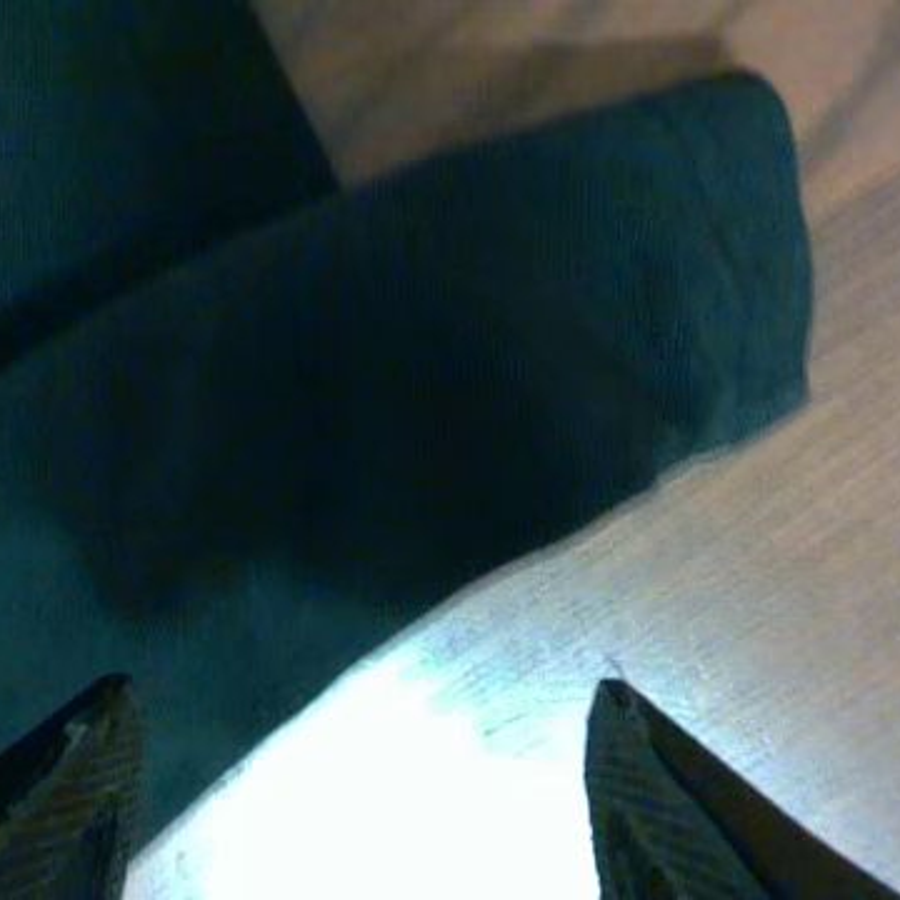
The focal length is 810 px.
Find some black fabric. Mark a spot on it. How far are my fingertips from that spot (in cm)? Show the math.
Where the fingertips would meet: pixel (363, 744), depth: about 9.5 cm
Black fabric: pixel (326, 421), depth: about 13.6 cm
Ahead = object depth - fingertip depth = 13.6 - 9.5 = 4.1 cm
Right of the fingertips: about -0.6 cm
Down from the fingertips: about -3.9 cm
Straight-line distance = sqrt(ahead^2 + right^2 + down^2) = sqrt(4.1^2 + (-0.6)^2 + (-3.9)^2) = 5.7 cm
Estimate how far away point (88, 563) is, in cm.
13.9
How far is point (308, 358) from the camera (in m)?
0.135
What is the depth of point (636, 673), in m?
0.148
